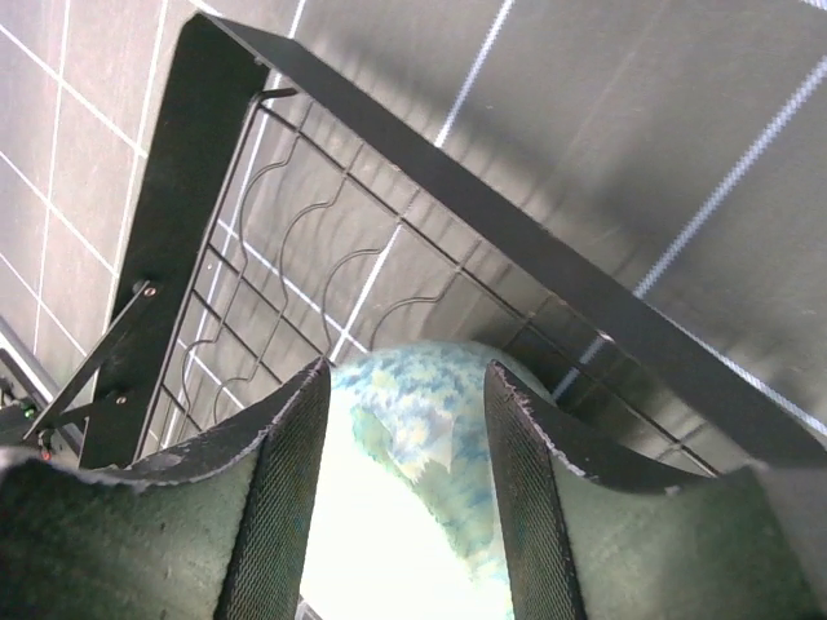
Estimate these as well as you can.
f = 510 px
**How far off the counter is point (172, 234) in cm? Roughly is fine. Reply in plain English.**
Point (172, 234) is 5 centimetres above the counter.

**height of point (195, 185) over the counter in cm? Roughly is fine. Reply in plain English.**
Point (195, 185) is 4 centimetres above the counter.

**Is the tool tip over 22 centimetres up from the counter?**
No

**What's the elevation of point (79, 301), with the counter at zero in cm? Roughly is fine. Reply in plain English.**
Point (79, 301) is 0 centimetres above the counter.

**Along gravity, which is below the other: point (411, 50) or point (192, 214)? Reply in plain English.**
Of point (411, 50) and point (192, 214), point (411, 50) is lower.

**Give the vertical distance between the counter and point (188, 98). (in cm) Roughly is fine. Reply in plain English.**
Point (188, 98) is 6 centimetres above the counter.

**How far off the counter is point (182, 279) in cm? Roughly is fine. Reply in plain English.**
Relative to the counter, the height of point (182, 279) is 4 centimetres.

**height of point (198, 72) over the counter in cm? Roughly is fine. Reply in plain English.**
Point (198, 72) is 6 centimetres above the counter.

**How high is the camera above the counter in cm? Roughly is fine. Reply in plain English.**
The lens's height over the counter is 21 centimetres.

